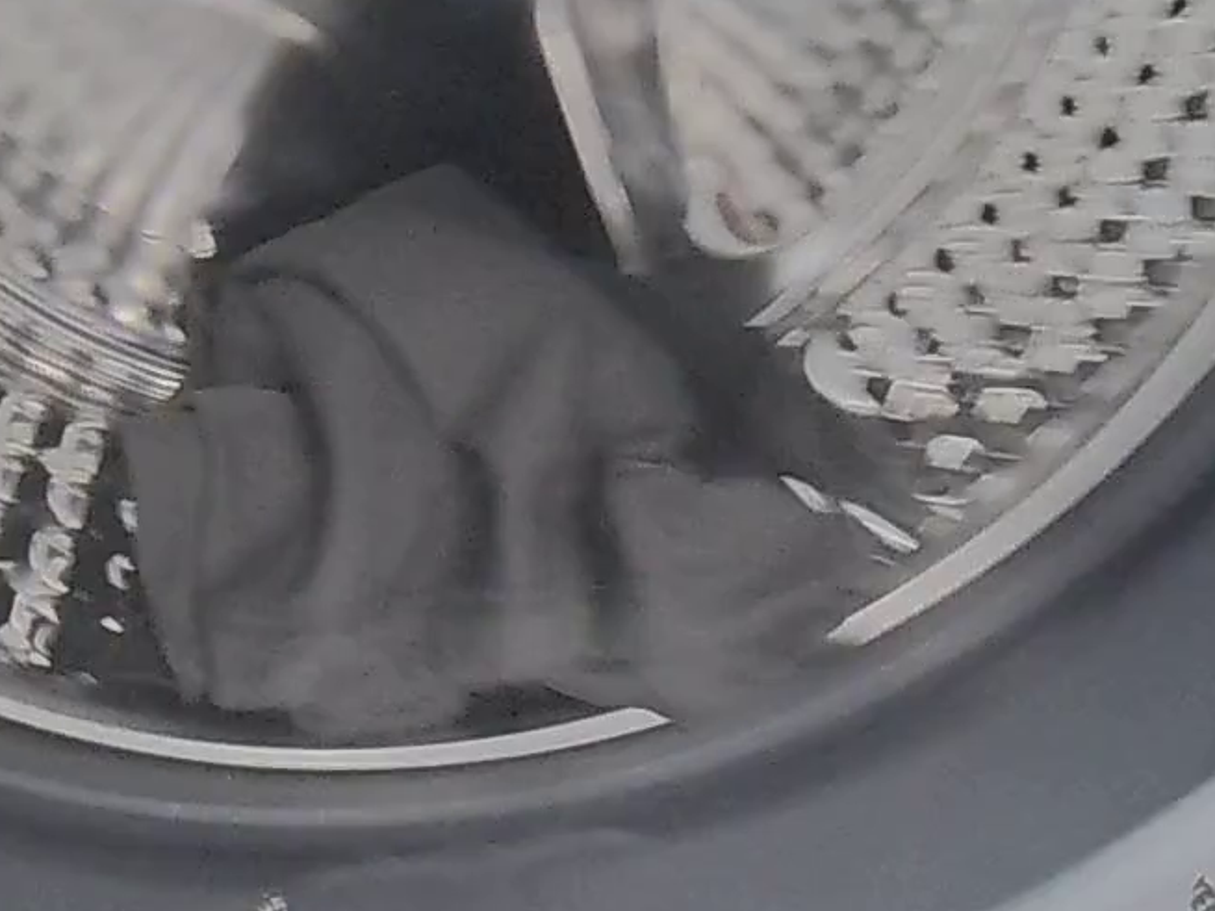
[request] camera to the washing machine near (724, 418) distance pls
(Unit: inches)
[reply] approximately 9.0in
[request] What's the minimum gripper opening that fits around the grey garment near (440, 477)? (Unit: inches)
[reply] approximately 4.9in
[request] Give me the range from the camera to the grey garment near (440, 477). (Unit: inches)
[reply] approximately 7.9in
